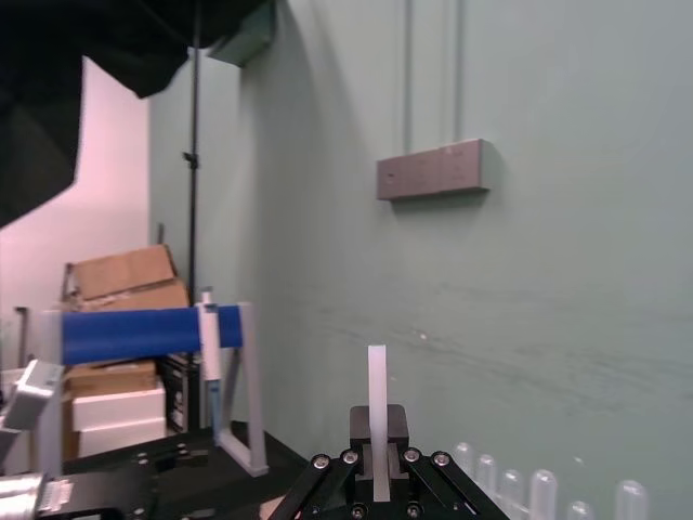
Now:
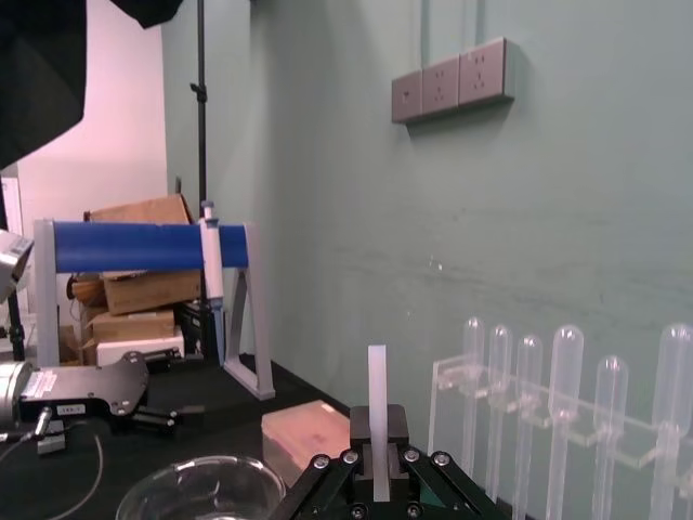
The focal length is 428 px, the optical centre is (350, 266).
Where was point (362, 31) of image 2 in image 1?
[348, 111]
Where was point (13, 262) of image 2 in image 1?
[48, 394]
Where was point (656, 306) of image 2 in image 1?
[621, 389]
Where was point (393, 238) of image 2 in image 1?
[378, 306]
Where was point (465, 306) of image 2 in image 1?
[447, 375]
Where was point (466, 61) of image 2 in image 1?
[445, 153]
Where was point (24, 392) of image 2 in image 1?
[41, 506]
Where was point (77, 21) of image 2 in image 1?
[75, 91]
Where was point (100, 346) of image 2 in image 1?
[77, 400]
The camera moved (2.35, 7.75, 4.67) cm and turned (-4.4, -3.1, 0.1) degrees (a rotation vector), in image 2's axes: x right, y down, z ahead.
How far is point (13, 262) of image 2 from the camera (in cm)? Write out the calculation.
Match in image 1: (48, 394)
Lens distortion: small
Corrected for the turn = (48, 394) rotated by (4.4, 3.1, -0.1) degrees = (87, 356)
Parallax in y = 356 − 262 = 94 px
Pixels from centre = 356 − 266 = 90 px
Depth = (focal length × move down − pixels from centre × move ahead) ÷ parallax = (428 × 7.75 − 90 × 4.67) ÷ 94 = (3317 − 420.3) ÷ 94 = 2896.7 ÷ 94 = 30.8 cm
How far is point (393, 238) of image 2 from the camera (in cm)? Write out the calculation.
Match in image 1: (378, 306)
Lens distortion: small
Corrected for the turn = (378, 306) rotated by (4.4, 3.1, -0.1) degrees = (401, 273)
Parallax in y = 273 − 238 = 35 px
Pixels from centre = 273 − 266 = 7 px
Depth = (focal length × move down − pixels from centre × move ahead) ÷ parallax = (428 × 7.75 − 7 × 4.67) ÷ 35 = (3317 − 32.69) ÷ 35 = 3284.31 ÷ 35 = 93.8 cm
